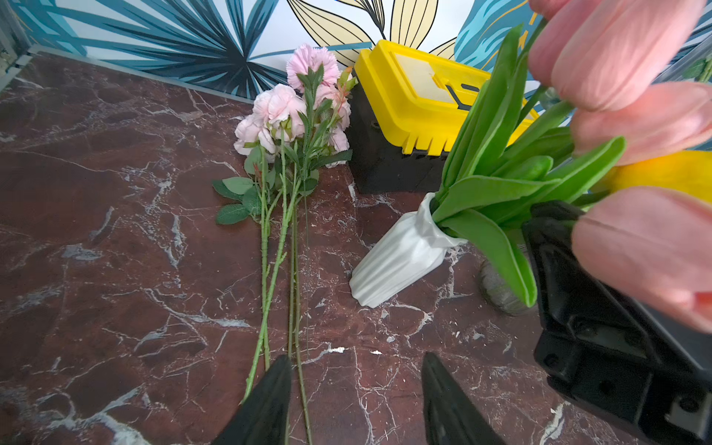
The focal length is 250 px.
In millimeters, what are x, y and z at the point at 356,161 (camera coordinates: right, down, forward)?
(2, -99, 440)

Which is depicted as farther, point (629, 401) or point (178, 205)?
point (178, 205)

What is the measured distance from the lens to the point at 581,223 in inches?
4.42

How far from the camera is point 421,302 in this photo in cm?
39.0

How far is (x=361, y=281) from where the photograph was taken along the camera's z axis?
12.62 inches

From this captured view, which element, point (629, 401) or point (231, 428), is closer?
point (231, 428)

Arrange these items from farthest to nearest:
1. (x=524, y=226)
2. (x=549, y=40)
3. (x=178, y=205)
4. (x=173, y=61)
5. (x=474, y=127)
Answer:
(x=173, y=61)
(x=178, y=205)
(x=474, y=127)
(x=524, y=226)
(x=549, y=40)

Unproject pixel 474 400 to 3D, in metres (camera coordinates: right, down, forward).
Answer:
(0.165, 0.232, 0.344)

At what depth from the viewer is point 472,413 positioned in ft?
0.21

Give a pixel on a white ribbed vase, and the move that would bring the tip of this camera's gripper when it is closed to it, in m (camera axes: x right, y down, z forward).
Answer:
(396, 261), offset (0.042, -0.012, 0.157)

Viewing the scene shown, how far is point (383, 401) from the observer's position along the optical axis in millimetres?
301

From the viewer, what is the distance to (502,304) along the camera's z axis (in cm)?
42.9

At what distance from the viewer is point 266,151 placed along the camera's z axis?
1.256 feet

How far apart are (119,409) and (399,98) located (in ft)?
1.38

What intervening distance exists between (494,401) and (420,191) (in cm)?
34.4

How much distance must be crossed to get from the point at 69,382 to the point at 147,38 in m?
0.45

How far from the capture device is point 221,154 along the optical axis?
1.273 ft

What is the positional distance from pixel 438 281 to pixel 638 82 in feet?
1.20
